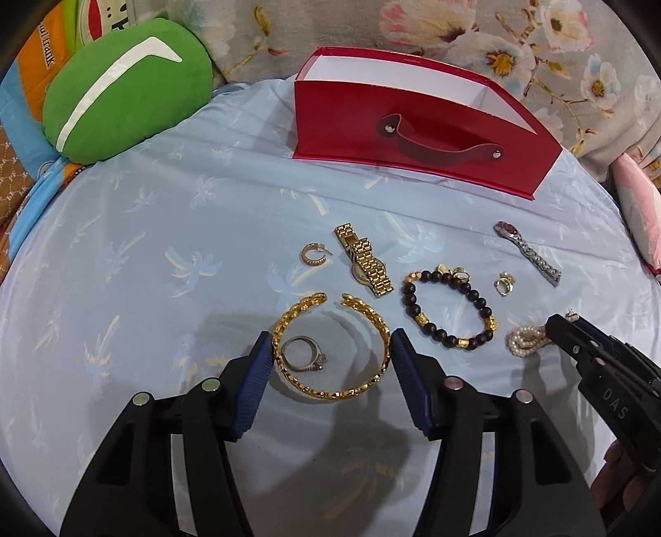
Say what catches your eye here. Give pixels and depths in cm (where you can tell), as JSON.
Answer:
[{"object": "gold bangle", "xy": [331, 392]}, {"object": "black bead bracelet", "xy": [438, 332]}, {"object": "gold watch", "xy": [366, 262], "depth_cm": 16.8}, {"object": "small gold ring", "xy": [504, 285]}, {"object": "silver ring", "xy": [304, 355]}, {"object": "red open box", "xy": [413, 136]}]

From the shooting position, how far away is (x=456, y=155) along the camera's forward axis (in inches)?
8.17

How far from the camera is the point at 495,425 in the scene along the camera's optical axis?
0.06 m

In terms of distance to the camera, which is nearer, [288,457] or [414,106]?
[288,457]

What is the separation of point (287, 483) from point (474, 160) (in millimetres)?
321

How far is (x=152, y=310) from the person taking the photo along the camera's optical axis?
5.48 inches

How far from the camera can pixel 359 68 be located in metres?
0.34

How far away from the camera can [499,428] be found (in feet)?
0.18

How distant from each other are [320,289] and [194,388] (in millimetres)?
103

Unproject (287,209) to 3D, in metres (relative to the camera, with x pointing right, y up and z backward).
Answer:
(-0.034, 0.047, -0.198)

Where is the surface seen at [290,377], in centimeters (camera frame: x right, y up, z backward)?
(-1.9, -5.3, -11.5)

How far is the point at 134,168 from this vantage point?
0.25m

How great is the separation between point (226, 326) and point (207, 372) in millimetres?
30

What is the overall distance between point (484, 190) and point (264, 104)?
0.34m

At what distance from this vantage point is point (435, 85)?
34.9cm

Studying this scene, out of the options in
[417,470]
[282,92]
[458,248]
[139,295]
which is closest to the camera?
[417,470]

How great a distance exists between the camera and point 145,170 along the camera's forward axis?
240mm

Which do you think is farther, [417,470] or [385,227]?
[385,227]
